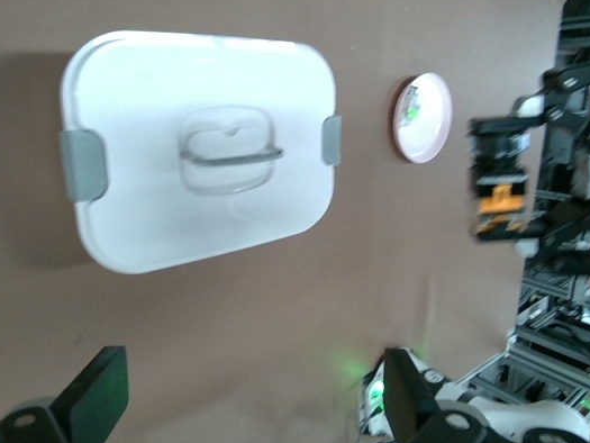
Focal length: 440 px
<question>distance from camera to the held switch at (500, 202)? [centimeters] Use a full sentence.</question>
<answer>From the lens, the held switch at (500, 202) is about 36.5 centimeters away.</answer>
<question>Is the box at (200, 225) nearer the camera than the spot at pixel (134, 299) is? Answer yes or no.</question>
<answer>Yes</answer>
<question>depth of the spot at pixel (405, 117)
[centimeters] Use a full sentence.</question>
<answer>The distance between the lens and the spot at pixel (405, 117) is 88.6 centimeters.</answer>
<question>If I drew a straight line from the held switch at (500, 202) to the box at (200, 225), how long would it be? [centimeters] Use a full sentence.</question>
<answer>The distance separating the held switch at (500, 202) and the box at (200, 225) is roughly 29.8 centimeters.</answer>
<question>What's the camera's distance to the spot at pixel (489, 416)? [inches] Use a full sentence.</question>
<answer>Seen from the camera, the spot at pixel (489, 416) lies at a depth of 24.7 inches.</answer>
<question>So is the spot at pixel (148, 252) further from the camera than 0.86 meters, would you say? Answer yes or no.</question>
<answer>No</answer>
